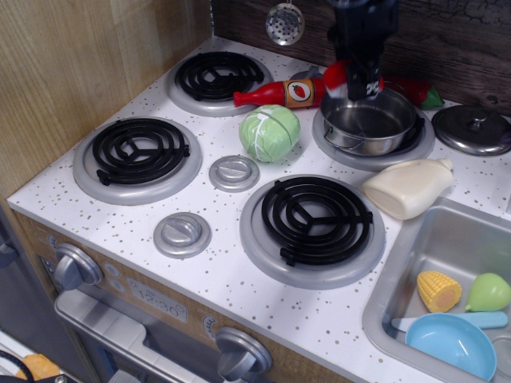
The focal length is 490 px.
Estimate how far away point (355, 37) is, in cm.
42.5
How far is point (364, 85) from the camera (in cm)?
43.6
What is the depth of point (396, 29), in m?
0.427
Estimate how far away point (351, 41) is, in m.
0.428
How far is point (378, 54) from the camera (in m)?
0.429
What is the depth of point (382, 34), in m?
0.428
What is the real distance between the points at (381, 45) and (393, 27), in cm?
1.8
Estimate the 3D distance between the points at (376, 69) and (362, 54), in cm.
2.3
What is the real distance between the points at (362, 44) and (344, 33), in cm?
2.0
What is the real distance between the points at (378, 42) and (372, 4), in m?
0.044
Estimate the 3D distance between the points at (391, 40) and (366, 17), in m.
0.040
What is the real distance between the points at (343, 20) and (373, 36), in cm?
3.2
